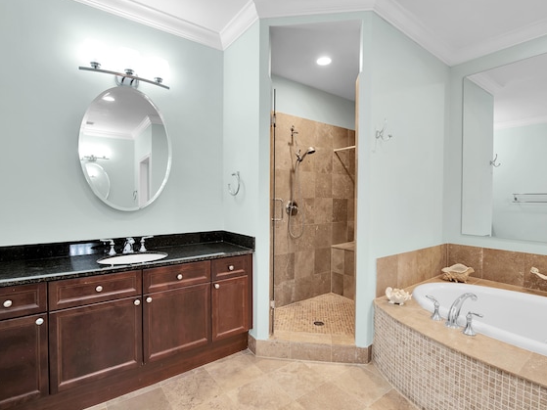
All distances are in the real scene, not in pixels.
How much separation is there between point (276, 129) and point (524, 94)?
2322 mm

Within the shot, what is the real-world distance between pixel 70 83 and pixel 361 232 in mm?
2397

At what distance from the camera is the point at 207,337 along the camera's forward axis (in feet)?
7.07

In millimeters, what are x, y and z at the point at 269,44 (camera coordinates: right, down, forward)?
(-29, -1285, 2252)

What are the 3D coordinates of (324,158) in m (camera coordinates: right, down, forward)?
(0.63, -0.58, 3.46)

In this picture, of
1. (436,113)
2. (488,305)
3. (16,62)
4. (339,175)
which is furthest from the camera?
(339,175)

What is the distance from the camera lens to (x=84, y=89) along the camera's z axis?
6.87 feet

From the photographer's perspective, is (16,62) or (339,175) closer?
(16,62)

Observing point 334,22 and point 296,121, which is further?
point 296,121

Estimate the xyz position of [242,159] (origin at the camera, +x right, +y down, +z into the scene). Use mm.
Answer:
(-270, -400, 2454)

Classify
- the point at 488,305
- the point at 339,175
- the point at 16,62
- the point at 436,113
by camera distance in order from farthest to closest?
1. the point at 339,175
2. the point at 436,113
3. the point at 488,305
4. the point at 16,62

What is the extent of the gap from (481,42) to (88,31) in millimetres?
3360

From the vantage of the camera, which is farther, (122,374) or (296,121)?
(296,121)

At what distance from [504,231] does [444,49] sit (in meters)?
1.83

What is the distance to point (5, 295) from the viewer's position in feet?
4.91

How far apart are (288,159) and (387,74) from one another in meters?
1.30

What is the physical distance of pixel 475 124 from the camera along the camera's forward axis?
277cm

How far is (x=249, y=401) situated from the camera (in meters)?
1.80

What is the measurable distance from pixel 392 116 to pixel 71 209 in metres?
2.58

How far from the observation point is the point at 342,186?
12.1 ft

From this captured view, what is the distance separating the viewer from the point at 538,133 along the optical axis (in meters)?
2.44

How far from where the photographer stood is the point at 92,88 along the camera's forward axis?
83.6 inches

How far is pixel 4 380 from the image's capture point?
1.49 m
